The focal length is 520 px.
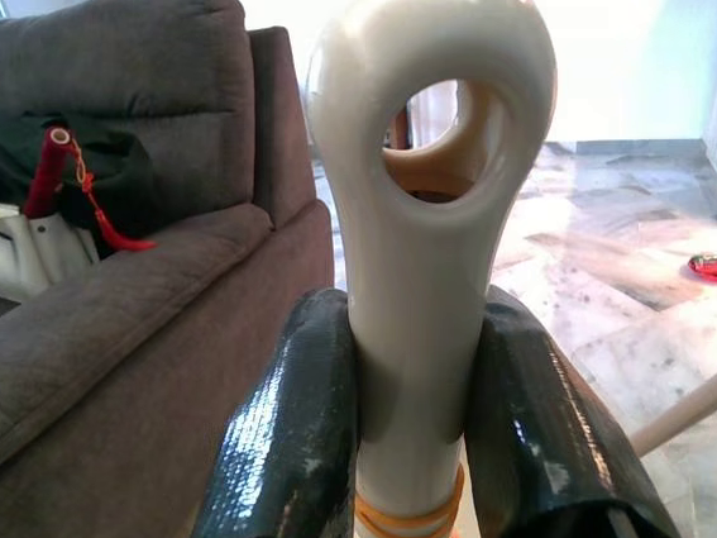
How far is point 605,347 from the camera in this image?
4.240ft

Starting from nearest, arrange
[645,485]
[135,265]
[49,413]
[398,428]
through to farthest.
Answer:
[645,485] < [398,428] < [49,413] < [135,265]

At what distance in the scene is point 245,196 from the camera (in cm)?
100.9

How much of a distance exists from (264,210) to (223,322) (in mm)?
256

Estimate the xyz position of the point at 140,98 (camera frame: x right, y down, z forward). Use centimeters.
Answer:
(-39.7, -31.2, 95.4)

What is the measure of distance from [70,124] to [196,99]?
242 millimetres

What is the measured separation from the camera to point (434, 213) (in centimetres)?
6.2

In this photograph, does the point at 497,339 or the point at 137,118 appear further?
the point at 137,118

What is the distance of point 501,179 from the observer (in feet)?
0.212

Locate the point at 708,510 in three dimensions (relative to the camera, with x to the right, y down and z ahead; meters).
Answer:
(0.611, 0.422, 0.874)

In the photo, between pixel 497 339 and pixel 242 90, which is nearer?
pixel 497 339

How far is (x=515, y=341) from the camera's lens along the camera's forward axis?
0.234ft

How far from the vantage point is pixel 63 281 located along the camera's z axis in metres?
0.822

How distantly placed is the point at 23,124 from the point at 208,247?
39.9cm

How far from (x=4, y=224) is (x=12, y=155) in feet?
0.385

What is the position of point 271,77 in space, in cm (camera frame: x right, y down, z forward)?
(-17.2, -37.8, 102.9)

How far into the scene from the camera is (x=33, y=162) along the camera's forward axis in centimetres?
86.9

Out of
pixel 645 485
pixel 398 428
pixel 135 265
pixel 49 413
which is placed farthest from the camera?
pixel 135 265

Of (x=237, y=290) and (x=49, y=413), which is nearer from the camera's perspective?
(x=49, y=413)

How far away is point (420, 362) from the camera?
0.246 ft

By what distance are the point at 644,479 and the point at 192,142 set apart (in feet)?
3.191

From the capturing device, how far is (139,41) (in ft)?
3.025

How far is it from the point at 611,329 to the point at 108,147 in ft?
4.107
